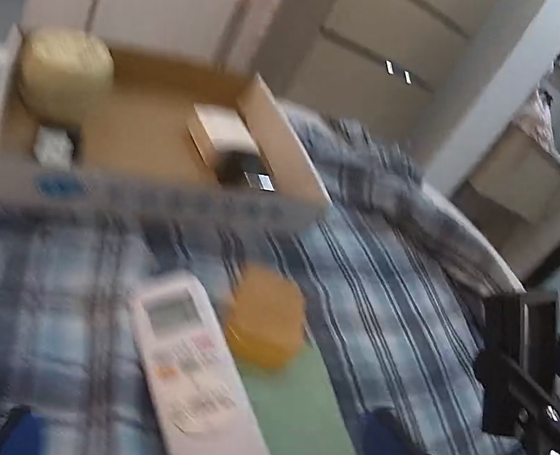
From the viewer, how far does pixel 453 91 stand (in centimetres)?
172.3

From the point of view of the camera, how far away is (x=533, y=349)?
0.209 metres

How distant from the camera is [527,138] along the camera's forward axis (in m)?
1.776

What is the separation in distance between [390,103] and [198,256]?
4.522 ft

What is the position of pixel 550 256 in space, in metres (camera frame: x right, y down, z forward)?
(1.660, 0.106, 2.304)

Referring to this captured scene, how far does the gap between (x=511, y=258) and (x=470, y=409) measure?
260.7cm

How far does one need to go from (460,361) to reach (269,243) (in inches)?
7.56

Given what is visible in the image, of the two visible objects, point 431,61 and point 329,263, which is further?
point 431,61

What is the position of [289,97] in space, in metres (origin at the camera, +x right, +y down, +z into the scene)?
(0.041, -0.427, 1.403)

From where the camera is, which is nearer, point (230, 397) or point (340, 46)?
point (230, 397)

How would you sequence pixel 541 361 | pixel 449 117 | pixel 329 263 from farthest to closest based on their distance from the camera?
pixel 449 117 > pixel 329 263 > pixel 541 361

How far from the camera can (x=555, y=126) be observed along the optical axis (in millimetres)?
2316

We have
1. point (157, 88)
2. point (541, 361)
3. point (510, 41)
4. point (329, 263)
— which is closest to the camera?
point (541, 361)

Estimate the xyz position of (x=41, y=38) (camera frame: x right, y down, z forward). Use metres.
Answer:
(-0.177, -0.157, 0.286)

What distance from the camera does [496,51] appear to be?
5.041ft

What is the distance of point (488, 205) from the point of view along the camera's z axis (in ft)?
8.723

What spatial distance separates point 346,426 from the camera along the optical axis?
23.4 centimetres

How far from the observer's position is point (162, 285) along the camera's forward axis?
0.722 ft

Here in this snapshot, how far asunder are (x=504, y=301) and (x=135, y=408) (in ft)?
0.583

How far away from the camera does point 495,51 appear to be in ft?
5.069

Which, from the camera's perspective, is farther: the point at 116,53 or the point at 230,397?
the point at 116,53

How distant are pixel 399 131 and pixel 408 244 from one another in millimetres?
1262

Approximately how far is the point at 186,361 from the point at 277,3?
1.696 meters
